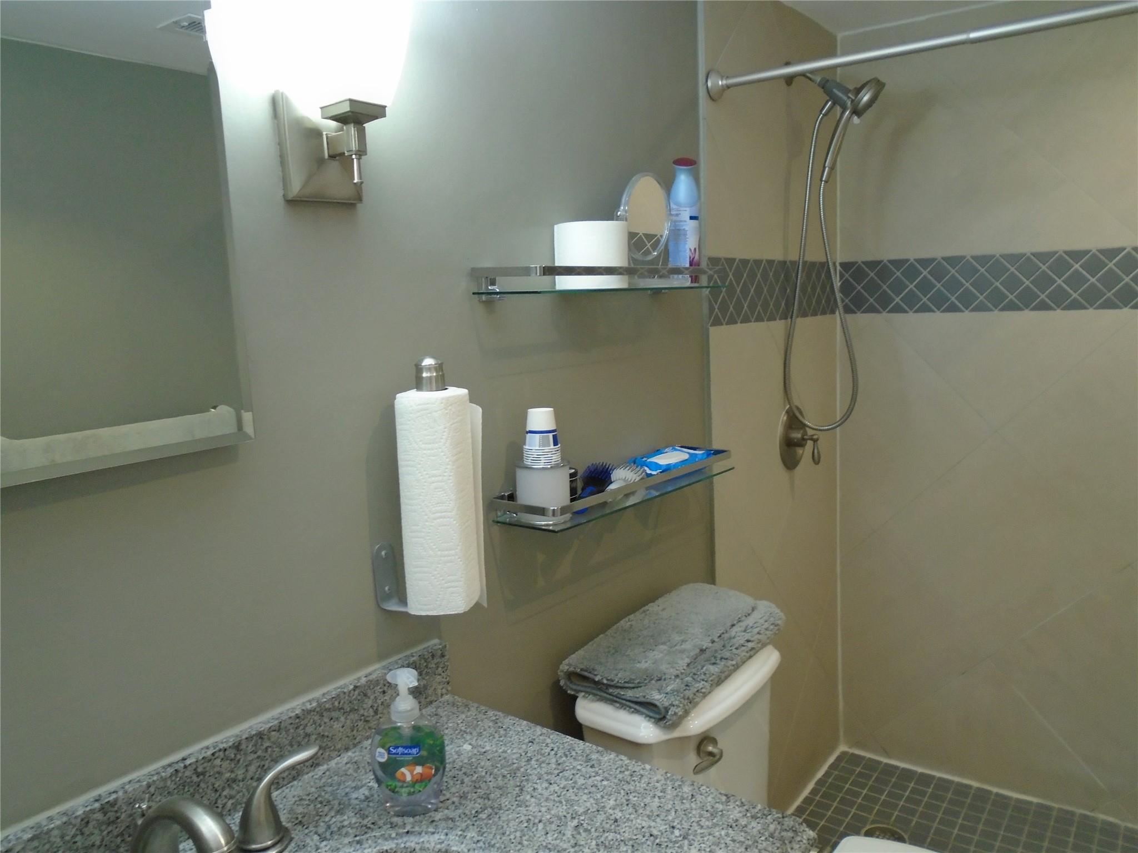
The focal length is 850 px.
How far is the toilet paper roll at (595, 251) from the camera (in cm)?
140.6
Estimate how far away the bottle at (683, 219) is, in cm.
169.8
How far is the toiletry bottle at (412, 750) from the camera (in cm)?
99.1
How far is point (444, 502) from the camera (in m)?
1.050
